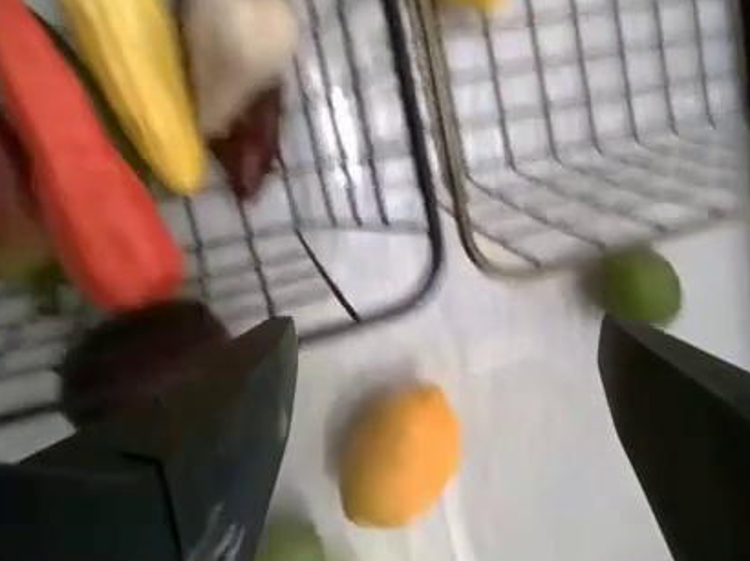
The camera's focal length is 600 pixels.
Prompt: hey which is nearer the gripper tips, the pale bulb @ column 240, row 30 or the orange-yellow fruit @ column 399, row 448? Reply in plain English.
Response: Of the pale bulb @ column 240, row 30 and the orange-yellow fruit @ column 399, row 448, the one with less distance to the fingertips is the pale bulb.

